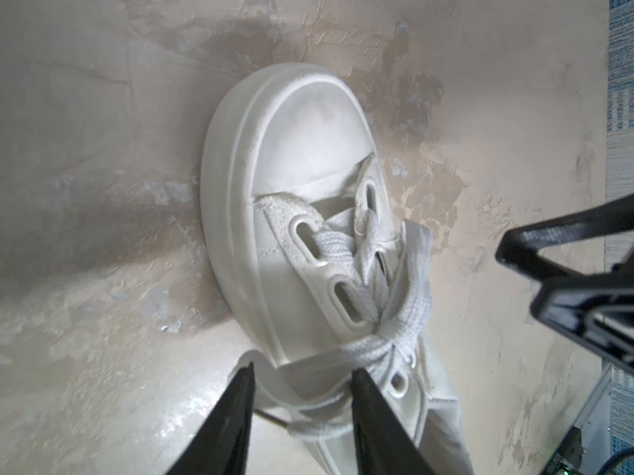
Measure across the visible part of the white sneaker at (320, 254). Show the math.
Real size ≈ 13.7 cm
Edges: (287, 64), (351, 427)
Size in the image = √((351 − 287)² + (427 − 64)²) = 369 px
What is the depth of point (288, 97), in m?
0.11
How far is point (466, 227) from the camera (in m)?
0.27
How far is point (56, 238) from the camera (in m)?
0.12
